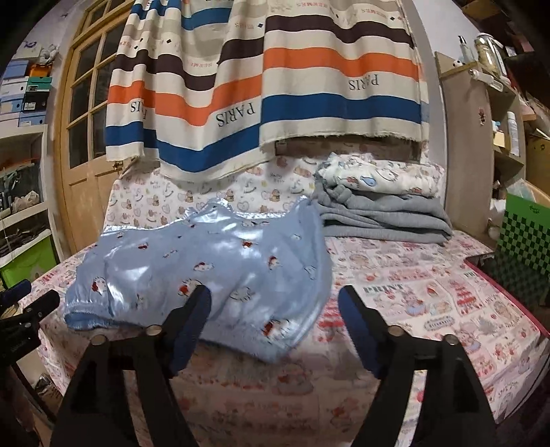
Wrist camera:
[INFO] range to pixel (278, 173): 55.2 cm
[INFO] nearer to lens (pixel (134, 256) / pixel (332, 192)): pixel (134, 256)
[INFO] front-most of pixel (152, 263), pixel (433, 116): pixel (152, 263)
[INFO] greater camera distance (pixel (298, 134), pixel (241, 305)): pixel (298, 134)
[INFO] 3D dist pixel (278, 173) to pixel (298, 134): 12.2 cm
